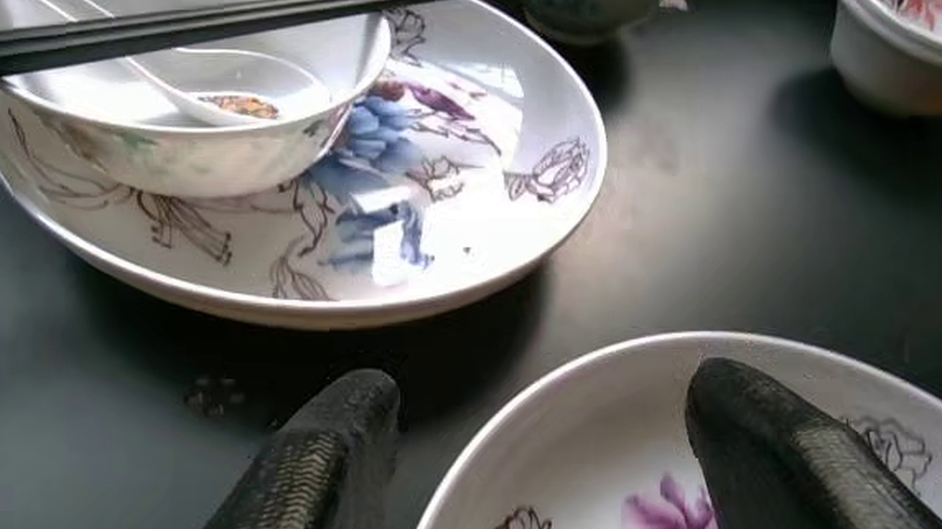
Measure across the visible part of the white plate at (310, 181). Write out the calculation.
Physical span: about 18.7 cm
Edge pixels: (49, 229), (601, 129)
Span in pixels = sqrt((601 - 49)^2 + (229 - 129)^2) = 561 px
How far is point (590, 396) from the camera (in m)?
0.180
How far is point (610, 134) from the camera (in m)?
0.324
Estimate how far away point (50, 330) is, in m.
0.196
